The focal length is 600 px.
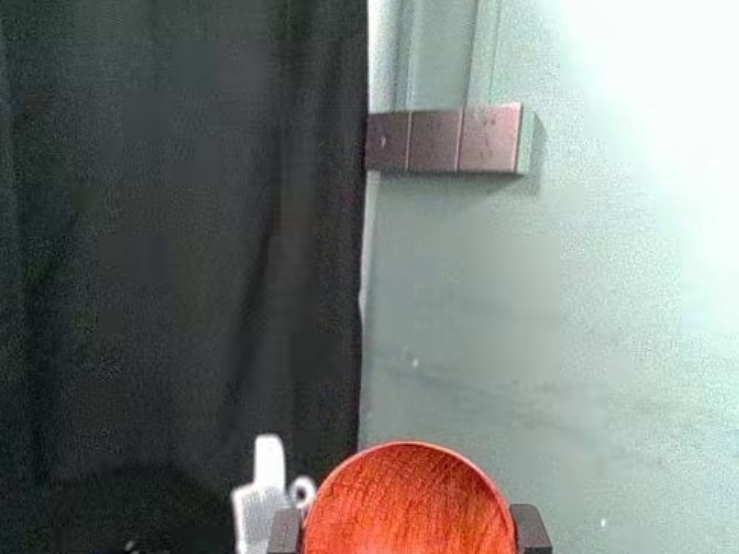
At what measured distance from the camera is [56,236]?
75.8cm

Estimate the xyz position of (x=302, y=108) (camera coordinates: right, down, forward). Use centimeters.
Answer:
(-10.1, -25.3, 91.4)

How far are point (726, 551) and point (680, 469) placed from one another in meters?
0.098

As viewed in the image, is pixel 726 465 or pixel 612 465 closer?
pixel 726 465

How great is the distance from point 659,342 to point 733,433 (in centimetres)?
12.5

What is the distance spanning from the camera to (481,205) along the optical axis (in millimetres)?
856

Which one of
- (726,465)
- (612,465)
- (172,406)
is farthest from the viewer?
(172,406)

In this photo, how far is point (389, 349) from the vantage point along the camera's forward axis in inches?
38.44

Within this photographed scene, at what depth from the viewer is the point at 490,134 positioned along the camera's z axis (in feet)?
2.621

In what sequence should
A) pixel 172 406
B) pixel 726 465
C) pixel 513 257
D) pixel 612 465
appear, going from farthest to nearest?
1. pixel 172 406
2. pixel 513 257
3. pixel 612 465
4. pixel 726 465

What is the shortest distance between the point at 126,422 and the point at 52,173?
36.0cm

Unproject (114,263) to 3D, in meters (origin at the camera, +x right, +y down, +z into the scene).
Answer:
(-0.345, -0.018, 0.805)

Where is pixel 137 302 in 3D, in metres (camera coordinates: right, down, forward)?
(-0.325, 0.037, 0.831)

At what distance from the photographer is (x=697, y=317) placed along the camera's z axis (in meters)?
0.677

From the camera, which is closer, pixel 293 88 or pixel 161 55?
pixel 161 55

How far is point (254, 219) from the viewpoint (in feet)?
2.975

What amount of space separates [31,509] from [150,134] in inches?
20.09

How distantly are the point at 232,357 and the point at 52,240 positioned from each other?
1.013ft

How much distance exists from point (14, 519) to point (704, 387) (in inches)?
33.03

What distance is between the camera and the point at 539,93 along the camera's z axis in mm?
794

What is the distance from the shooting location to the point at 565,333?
0.779 metres

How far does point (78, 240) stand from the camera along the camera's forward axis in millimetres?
775

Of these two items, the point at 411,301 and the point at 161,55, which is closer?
the point at 161,55
